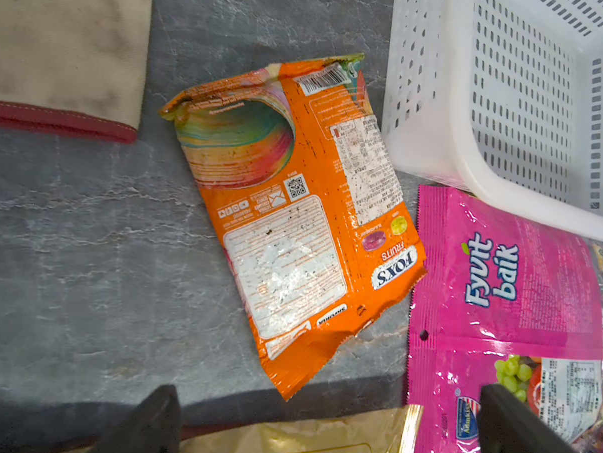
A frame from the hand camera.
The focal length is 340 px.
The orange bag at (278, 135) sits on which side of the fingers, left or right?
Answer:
Left, that's it.
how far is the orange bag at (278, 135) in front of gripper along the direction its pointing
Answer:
Roughly 0.12 metres ahead of the tips.
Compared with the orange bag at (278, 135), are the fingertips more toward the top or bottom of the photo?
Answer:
The fingertips are closer to the bottom edge than the orange bag at (278, 135).
